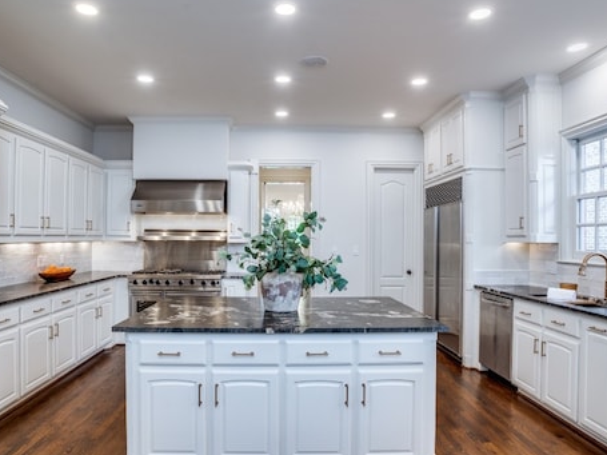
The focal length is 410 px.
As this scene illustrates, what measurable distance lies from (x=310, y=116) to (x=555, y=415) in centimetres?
398

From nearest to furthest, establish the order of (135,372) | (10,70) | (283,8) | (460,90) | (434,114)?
(135,372)
(283,8)
(10,70)
(460,90)
(434,114)

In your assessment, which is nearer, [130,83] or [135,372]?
[135,372]

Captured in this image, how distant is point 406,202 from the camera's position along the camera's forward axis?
19.4ft

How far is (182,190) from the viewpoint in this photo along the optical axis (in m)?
5.17

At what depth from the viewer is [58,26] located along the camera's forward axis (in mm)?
2934

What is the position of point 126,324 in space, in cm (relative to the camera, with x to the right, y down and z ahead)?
(-102, 56, 231)

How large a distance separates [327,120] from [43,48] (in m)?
3.28

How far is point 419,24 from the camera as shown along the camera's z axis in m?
3.02

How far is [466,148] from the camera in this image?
4549mm

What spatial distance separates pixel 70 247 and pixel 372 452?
430cm

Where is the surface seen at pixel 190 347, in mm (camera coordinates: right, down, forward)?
(-655, 692, 2333)

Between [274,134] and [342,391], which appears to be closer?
[342,391]

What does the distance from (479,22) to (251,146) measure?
3366 millimetres

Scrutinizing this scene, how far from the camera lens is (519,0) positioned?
2748 millimetres

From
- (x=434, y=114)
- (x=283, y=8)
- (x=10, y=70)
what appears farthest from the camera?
(x=434, y=114)

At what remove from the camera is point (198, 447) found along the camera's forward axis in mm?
2318

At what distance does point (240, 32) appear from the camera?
3.08 m

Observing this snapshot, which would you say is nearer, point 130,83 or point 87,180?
point 130,83

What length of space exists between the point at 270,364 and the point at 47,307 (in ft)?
7.85

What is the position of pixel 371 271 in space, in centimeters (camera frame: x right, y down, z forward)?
(94, 62, 581)

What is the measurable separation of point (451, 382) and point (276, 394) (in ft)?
7.84

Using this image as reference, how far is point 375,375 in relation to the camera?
2393 millimetres
